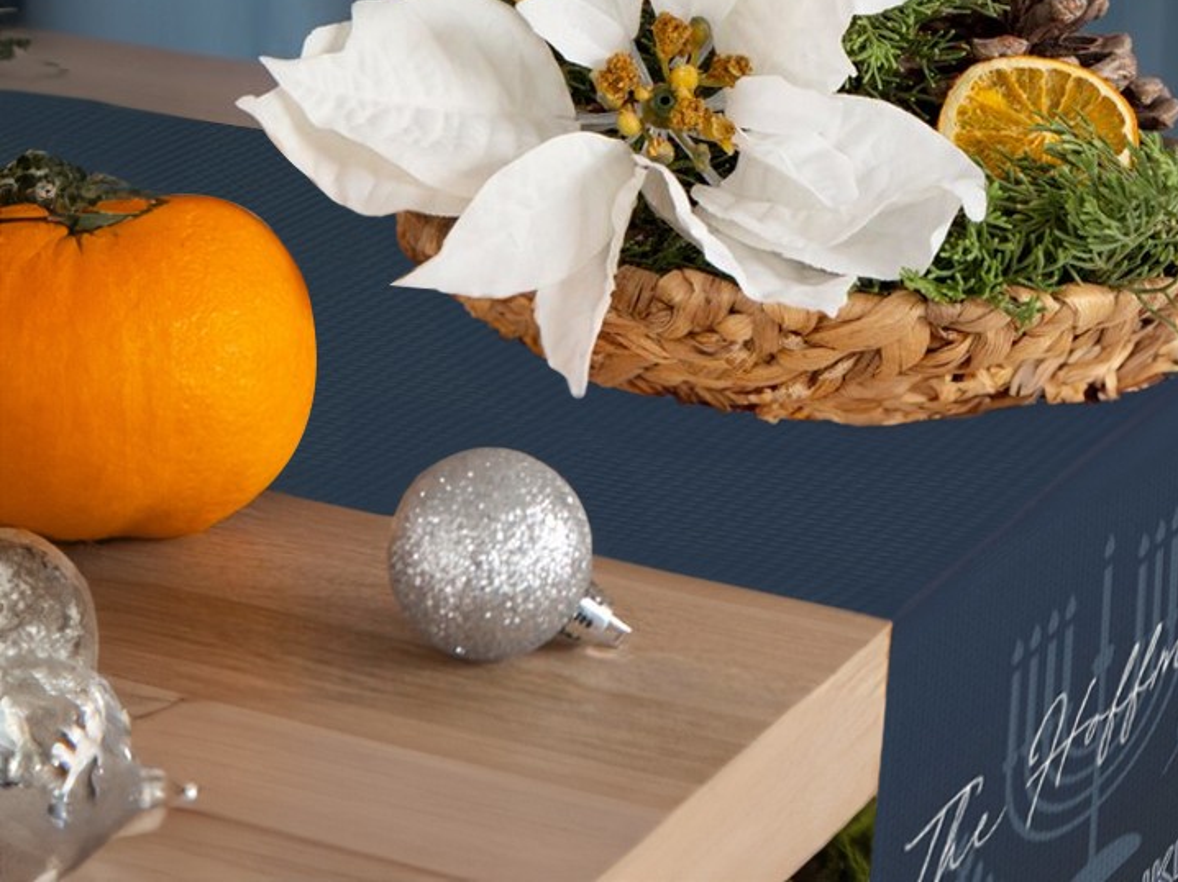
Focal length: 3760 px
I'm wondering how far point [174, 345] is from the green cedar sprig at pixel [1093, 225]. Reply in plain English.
Point [174, 345] lies at a distance from the green cedar sprig at pixel [1093, 225] of about 0.230 m.
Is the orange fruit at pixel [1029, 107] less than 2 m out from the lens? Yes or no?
yes
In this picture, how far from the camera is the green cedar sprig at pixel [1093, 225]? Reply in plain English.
In camera coordinates, the green cedar sprig at pixel [1093, 225] has a depth of 0.915 m.
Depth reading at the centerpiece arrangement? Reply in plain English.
The camera's distance to the centerpiece arrangement comes out to 0.901 m.
